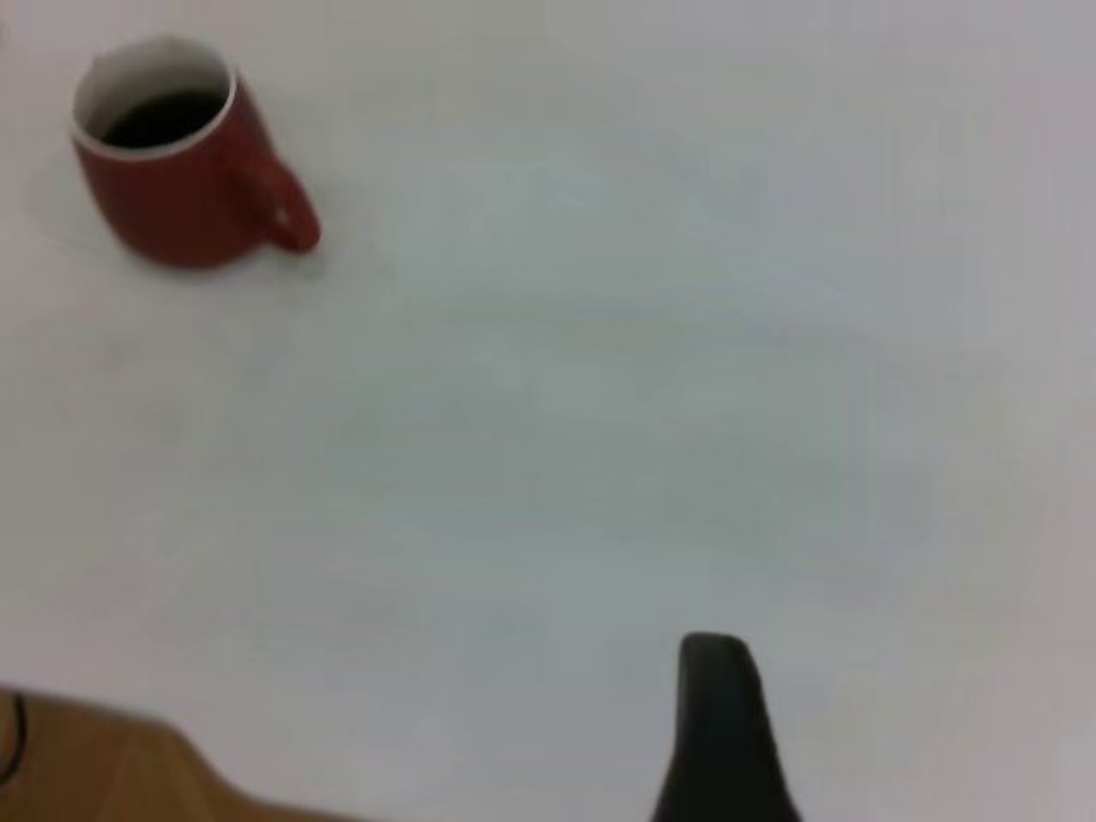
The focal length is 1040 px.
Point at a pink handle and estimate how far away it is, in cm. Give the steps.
Location: (291, 223)
Endpoints: (253, 154), (306, 250)
Size in pixels = sqrt((306 - 253)^2 + (250 - 154)^2) = 110 px
Physical size: about 5.6 cm
Distance = focal length * physical size / size in pixels = 1040 * 5.6 / 110 = 52.9 cm
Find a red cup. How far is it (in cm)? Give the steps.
Location: (192, 201)
Endpoints: (103, 209), (261, 121)
Size in pixels = sqrt((261 - 103)^2 + (209 - 121)^2) = 181 px
Physical size: about 9.2 cm
Distance = focal length * physical size / size in pixels = 1040 * 9.2 / 181 = 52.9 cm
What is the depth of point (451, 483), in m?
0.518
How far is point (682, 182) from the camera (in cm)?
60.9
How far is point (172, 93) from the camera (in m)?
0.556
